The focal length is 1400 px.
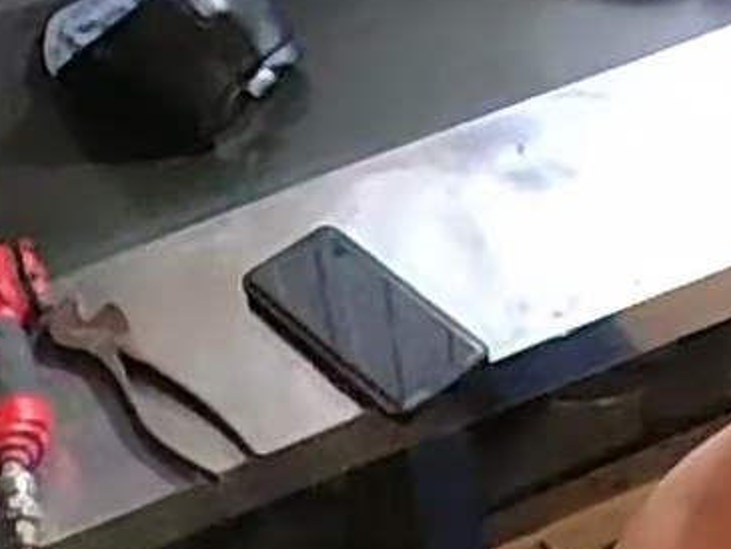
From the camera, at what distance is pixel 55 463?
2.984 feet

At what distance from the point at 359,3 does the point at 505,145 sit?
230 millimetres

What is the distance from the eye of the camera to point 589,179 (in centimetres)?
101.2

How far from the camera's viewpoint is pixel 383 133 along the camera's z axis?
3.858 ft

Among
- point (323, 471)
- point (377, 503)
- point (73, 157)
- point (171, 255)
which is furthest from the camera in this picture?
point (377, 503)

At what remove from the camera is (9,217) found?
1.144 metres

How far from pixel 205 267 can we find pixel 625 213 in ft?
0.992

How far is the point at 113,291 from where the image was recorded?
997 millimetres

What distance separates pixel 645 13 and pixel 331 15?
10.43 inches

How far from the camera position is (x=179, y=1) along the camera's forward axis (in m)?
1.118

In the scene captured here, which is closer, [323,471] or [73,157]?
[323,471]

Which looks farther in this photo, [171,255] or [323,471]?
[171,255]

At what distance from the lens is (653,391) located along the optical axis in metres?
1.366

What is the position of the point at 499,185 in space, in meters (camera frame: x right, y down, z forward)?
(0.098, -0.065, 1.021)

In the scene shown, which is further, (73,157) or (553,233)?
(73,157)

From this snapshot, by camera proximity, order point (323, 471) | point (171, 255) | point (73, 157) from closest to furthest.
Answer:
1. point (323, 471)
2. point (171, 255)
3. point (73, 157)

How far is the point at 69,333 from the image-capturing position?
0.959m

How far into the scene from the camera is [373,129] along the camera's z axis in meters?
1.176

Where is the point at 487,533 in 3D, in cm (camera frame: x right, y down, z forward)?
(12.5, 26.6, 142.0)

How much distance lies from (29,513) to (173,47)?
439 millimetres

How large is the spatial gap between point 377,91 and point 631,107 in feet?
0.747

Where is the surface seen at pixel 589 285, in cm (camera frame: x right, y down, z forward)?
(15.2, 0.8, 94.7)

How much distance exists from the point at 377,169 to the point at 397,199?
41 millimetres
